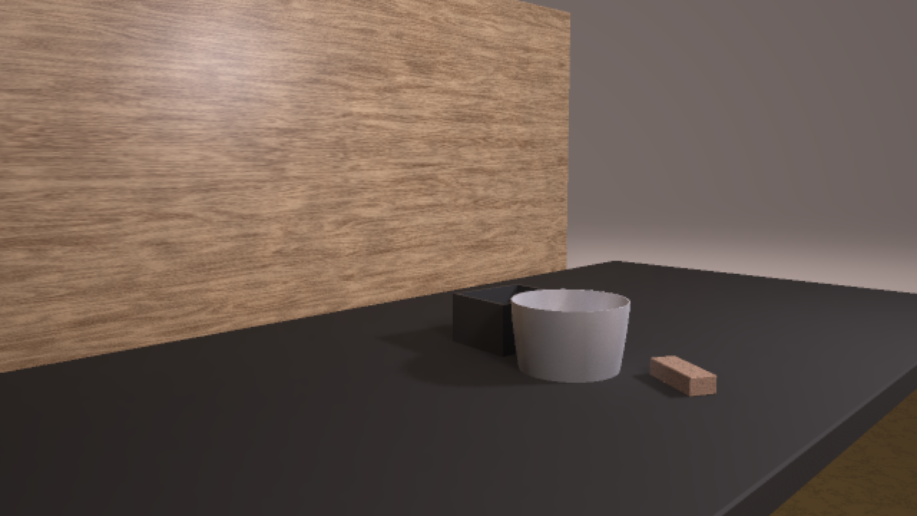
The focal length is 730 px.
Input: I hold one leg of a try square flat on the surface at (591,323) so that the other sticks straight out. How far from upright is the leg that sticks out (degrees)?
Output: 86°
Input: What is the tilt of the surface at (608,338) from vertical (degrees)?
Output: 7°
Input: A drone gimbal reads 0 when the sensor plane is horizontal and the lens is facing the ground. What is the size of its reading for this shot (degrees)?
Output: 82°
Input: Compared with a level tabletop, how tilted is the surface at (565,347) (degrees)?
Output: 83°
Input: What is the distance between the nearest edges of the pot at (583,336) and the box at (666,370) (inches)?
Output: 1 inch
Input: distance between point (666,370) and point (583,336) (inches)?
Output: 3 inches
